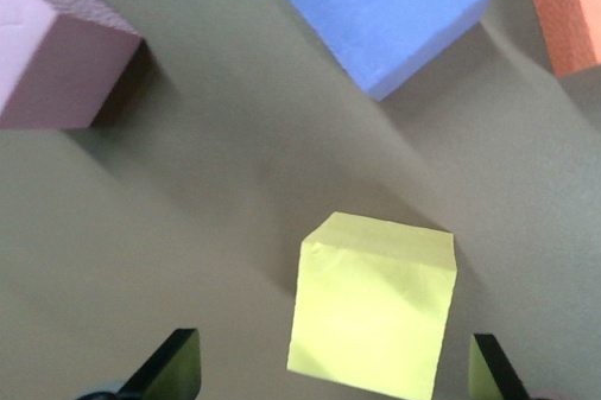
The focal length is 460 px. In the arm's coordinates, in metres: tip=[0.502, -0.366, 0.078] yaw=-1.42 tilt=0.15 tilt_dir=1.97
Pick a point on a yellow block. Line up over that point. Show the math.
Yellow block: at (375, 278)
Spot straight below the gripper: (349, 325)
Gap right in the picture ≈ 0.011 m
Gap up in the picture ≈ 0.021 m
Picture right, in the arm's axes = (cos(yaw), sin(yaw)) = (cos(-1.42), sin(-1.42)) = (0.150, -0.989)
Picture up, in the arm's axes = (-sin(yaw), cos(yaw)) = (0.989, 0.150)
Move = gap right * picture right + gap up * picture up = 0.011 * (0.150, -0.989) + 0.021 * (0.989, 0.150) = (0.022, -0.008) m
New position = tip + move = (0.502, -0.366) + (0.022, -0.008) = (0.524, -0.374) m
Distance to move = sqrt(0.022^2 + (-0.008)^2) = 0.023 m
Already lined up (within 0.02 m)? 0.023 >= 0.02, so no
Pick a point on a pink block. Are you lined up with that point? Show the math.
Pink block: at (56, 48)
Spot straight below the gripper: (349, 325)
Gap right in the picture ≈ -0.131 m
Gap up in the picture ≈ 0.119 m
Picture right, in the arm's axes = (cos(yaw), sin(yaw)) = (cos(-1.42), sin(-1.42)) = (0.150, -0.989)
Picture up, in the arm's axes = (-sin(yaw), cos(yaw)) = (0.989, 0.150)
Move = gap right * picture right + gap up * picture up = -0.131 * (0.150, -0.989) + 0.119 * (0.989, 0.150) = (0.098, 0.147) m
New position = tip + move = (0.502, -0.366) + (0.098, 0.147) = (0.600, -0.219) m
Distance to move = sqrt(0.098^2 + 0.147^2) = 0.177 m
Lined up (within 0.02 m)? 0.177 >= 0.02, so no
